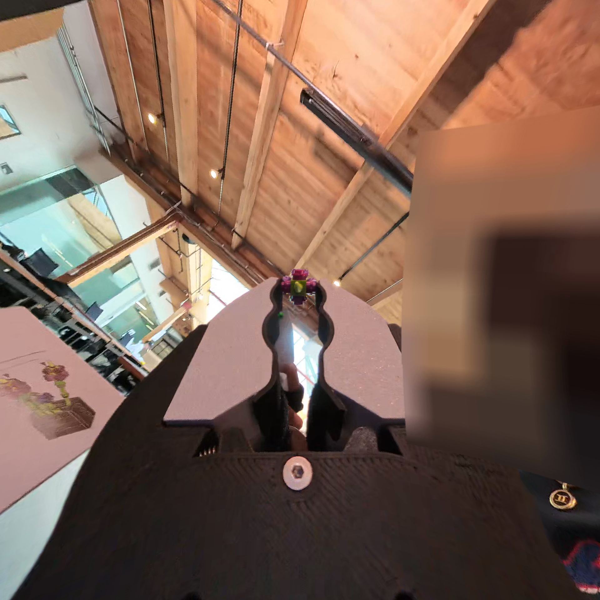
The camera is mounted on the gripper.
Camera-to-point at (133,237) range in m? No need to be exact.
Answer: 4.3 meters
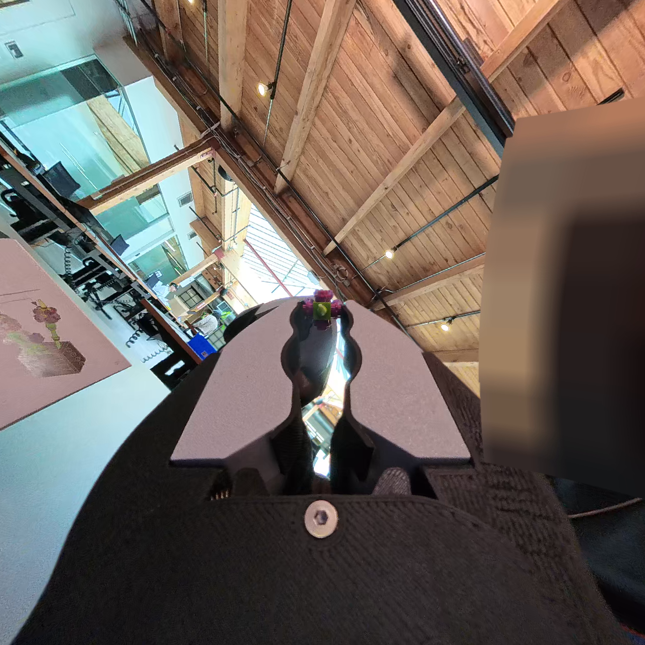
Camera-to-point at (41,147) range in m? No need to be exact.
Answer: 4.2 meters
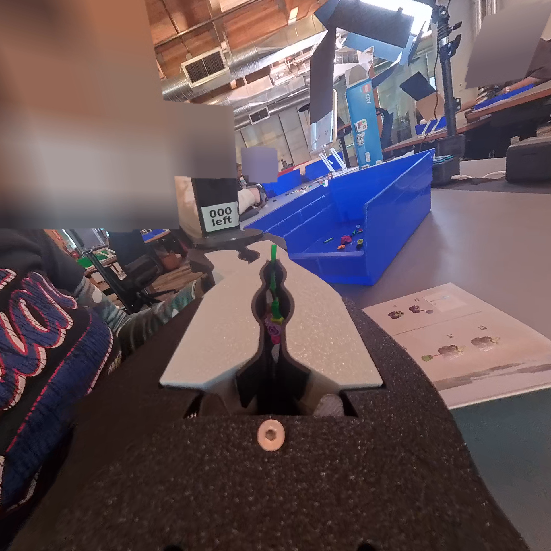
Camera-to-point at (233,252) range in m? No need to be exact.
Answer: 0.2 meters
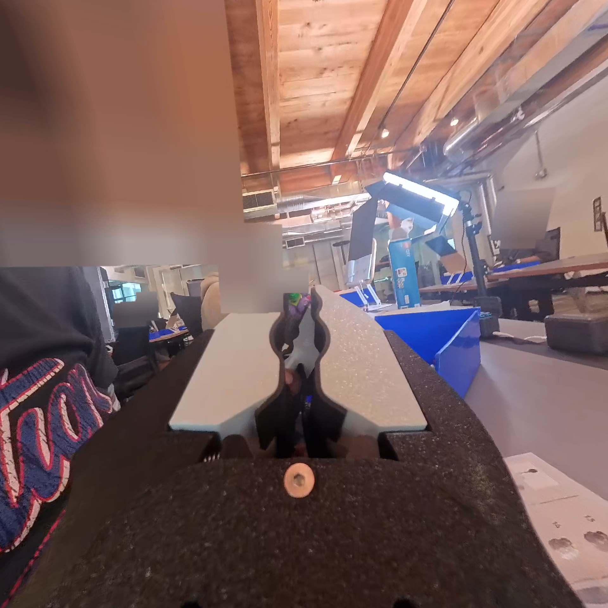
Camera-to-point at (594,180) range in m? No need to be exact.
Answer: 3.6 meters
